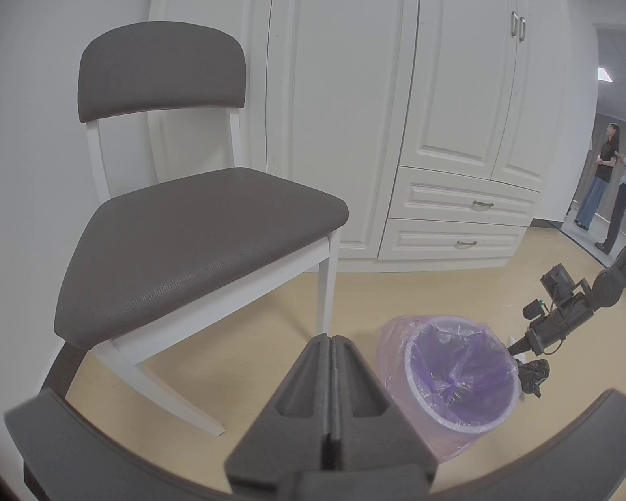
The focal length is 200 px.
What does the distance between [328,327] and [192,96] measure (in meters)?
0.616

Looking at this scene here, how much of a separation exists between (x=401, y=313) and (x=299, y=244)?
22.50 inches

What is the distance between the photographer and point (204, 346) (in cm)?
53.9

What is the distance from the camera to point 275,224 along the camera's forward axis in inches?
9.53

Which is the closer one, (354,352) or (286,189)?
(354,352)

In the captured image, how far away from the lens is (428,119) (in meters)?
0.475

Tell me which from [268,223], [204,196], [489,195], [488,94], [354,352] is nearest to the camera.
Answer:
[354,352]

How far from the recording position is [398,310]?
2.199ft

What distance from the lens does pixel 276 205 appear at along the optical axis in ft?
0.950

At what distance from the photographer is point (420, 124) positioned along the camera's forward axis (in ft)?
1.592

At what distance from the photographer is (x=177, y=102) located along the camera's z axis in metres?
0.331

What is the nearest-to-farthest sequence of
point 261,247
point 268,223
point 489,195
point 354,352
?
point 354,352
point 261,247
point 268,223
point 489,195

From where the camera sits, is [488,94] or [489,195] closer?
[488,94]

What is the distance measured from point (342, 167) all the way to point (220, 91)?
0.390m

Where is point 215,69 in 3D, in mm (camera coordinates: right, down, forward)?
(-234, -408, 341)

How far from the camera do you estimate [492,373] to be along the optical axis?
0.905ft

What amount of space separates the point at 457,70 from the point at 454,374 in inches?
31.52

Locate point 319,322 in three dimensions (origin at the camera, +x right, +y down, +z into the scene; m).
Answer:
(0.014, 0.165, 0.461)

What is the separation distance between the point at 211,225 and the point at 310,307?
51.4cm

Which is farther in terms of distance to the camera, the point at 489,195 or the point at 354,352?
the point at 489,195

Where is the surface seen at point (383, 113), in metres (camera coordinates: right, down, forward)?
(0.192, -0.382, 0.476)

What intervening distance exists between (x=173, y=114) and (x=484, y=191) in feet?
3.592

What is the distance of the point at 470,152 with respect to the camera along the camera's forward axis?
0.520m
